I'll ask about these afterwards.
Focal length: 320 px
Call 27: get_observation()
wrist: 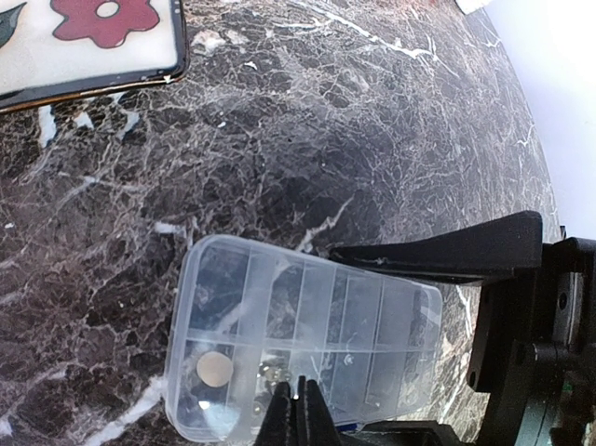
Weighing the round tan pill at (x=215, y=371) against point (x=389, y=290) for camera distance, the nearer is the round tan pill at (x=215, y=371).
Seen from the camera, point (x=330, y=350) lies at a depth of 13 centimetres.
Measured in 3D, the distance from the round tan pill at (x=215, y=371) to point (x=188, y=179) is 7 centimetres.
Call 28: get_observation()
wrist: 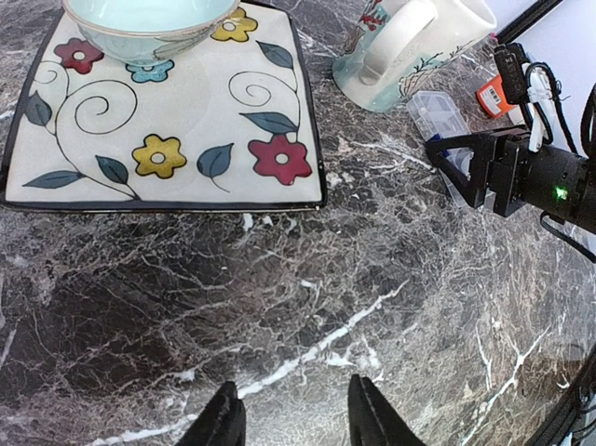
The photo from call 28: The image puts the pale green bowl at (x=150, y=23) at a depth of 19 centimetres.
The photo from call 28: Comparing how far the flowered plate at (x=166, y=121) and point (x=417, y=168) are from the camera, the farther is point (x=417, y=168).
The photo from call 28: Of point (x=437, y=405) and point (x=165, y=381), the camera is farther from point (x=437, y=405).
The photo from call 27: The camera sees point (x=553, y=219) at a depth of 44 centimetres.
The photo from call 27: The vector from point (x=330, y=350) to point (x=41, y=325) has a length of 11 centimetres.
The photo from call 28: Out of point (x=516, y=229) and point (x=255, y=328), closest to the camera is point (x=255, y=328).
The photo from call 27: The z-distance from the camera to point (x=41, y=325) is 7 centimetres.
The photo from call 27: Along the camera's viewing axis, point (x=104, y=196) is 9 centimetres out.
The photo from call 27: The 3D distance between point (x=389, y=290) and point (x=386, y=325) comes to 2 centimetres.
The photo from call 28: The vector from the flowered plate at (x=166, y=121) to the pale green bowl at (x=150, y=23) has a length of 8 centimetres.
